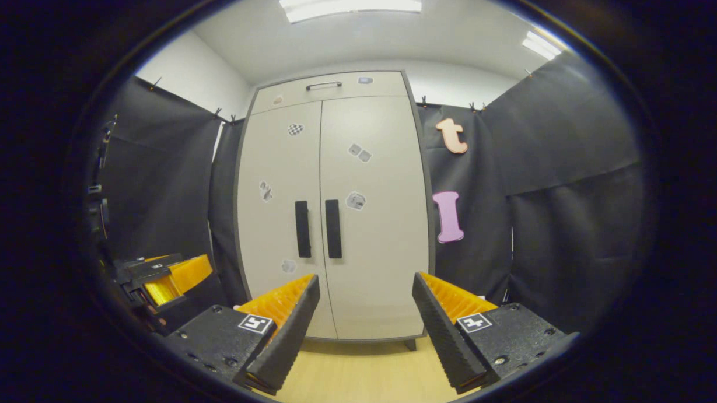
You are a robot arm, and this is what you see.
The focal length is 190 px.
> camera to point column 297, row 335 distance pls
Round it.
About 0.08 m.
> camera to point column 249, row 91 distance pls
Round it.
About 1.26 m.
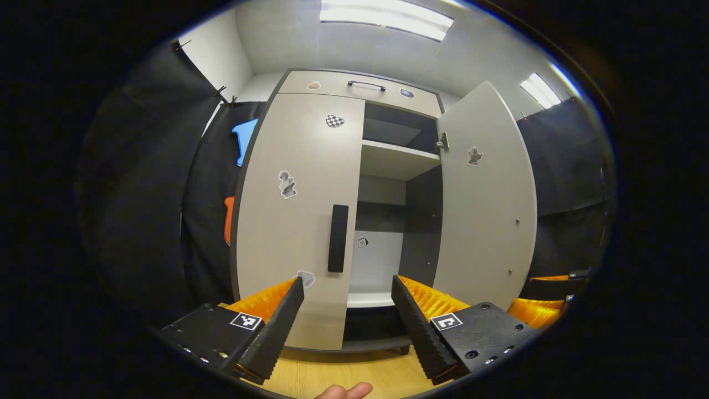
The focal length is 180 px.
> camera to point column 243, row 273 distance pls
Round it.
About 0.29 m.
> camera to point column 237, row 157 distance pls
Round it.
About 0.74 m.
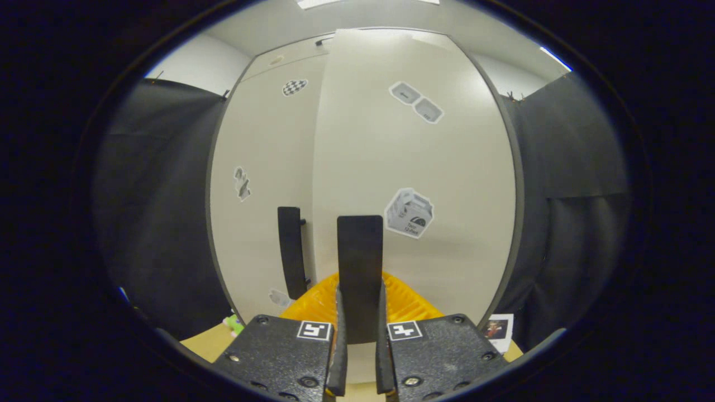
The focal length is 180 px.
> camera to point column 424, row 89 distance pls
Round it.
About 0.15 m.
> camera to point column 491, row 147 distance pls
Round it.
About 0.15 m.
